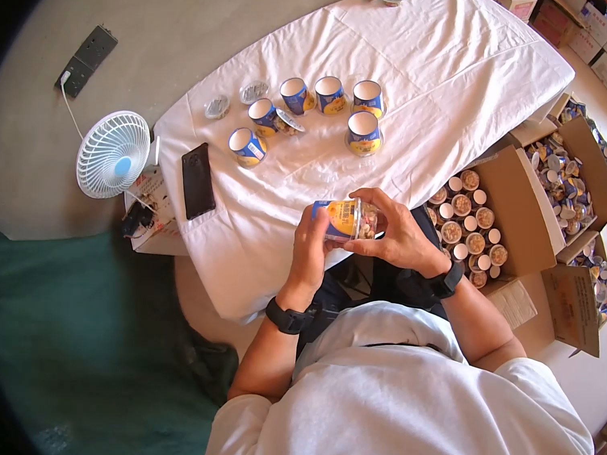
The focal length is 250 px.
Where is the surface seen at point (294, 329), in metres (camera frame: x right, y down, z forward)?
(-0.015, 0.135, 0.312)

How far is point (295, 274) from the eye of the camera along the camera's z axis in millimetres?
313

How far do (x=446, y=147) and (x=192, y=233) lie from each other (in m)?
0.519

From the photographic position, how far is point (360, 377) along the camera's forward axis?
0.242 metres

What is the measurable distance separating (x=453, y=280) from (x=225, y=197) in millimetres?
416

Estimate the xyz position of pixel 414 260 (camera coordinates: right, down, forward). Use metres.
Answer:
(0.135, 0.041, 0.283)

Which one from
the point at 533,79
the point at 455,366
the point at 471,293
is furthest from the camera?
the point at 533,79

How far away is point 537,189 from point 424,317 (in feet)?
1.950

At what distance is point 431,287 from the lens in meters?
0.298

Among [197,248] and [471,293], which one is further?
[197,248]

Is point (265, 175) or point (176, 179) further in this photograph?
point (176, 179)

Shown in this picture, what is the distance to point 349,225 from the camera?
0.985ft

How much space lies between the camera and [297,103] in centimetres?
43.2

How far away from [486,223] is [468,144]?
418 mm

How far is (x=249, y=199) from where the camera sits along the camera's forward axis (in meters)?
0.450

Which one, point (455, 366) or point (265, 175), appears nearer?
point (455, 366)

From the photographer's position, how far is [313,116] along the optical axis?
452 mm

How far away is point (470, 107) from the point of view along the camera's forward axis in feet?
1.206

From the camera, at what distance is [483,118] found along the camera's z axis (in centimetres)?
34.9

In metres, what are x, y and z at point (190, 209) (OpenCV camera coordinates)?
(-0.242, -0.038, 0.487)

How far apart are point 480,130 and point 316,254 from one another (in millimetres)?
379

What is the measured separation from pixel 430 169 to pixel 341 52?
0.351 m

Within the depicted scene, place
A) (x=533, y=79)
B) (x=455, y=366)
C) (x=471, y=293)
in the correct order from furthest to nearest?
(x=533, y=79) → (x=471, y=293) → (x=455, y=366)
